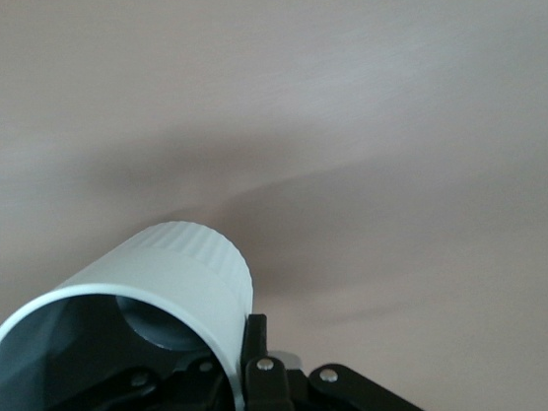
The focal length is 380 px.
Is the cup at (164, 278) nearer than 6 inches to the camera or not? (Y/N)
Y
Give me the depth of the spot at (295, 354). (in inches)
Close to 10.0 inches.
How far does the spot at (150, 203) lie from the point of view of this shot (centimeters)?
It's roughly 23.5 centimeters from the lens.
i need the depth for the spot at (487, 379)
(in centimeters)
The spot at (487, 379) sits about 26.3 centimeters away.
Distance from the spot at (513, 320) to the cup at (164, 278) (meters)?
Straight line: 0.239 meters.
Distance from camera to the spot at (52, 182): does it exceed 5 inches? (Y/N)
Y
